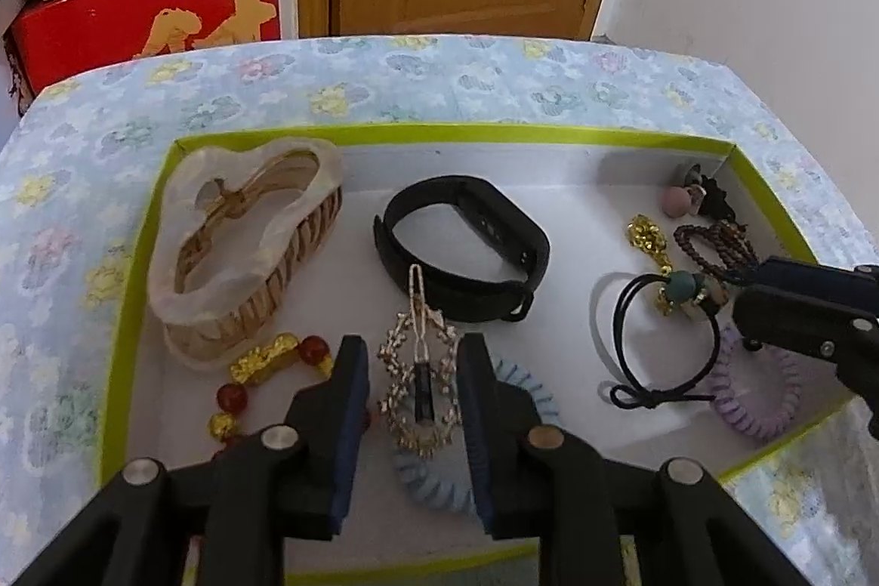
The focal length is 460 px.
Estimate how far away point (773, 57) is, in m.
0.834
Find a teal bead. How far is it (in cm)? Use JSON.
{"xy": [682, 284], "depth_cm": 16.1}
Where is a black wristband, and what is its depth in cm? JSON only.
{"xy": [473, 301], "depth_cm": 15.1}
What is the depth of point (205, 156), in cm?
14.6
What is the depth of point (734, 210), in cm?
20.9
